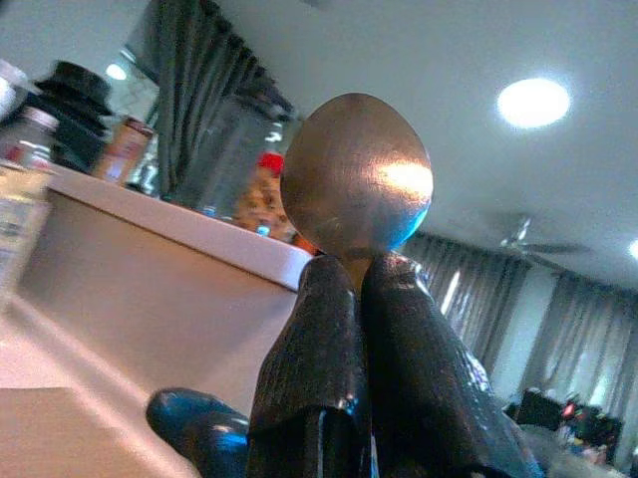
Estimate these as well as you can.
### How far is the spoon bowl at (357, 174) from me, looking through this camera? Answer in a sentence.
Along the camera's viewing axis, the spoon bowl at (357, 174) is 4.1 inches out.

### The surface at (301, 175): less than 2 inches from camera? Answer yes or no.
No.

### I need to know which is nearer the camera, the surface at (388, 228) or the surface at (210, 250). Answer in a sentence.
Between the surface at (388, 228) and the surface at (210, 250), the one more in the foreground is the surface at (388, 228).

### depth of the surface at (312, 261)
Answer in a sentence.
The distance from the camera to the surface at (312, 261) is 3.7 inches.

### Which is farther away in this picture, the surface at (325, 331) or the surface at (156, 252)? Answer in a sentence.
Depth comparison of the surface at (325, 331) and the surface at (156, 252): the farther is the surface at (156, 252).

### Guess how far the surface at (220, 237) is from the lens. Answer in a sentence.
The surface at (220, 237) appears at a camera distance of 16.7 inches.

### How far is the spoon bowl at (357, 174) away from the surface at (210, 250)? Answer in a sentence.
The distance from the spoon bowl at (357, 174) to the surface at (210, 250) is 13.8 inches.

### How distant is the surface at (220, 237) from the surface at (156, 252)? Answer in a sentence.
As the crow flies, the surface at (156, 252) to the surface at (220, 237) is 4.1 inches.

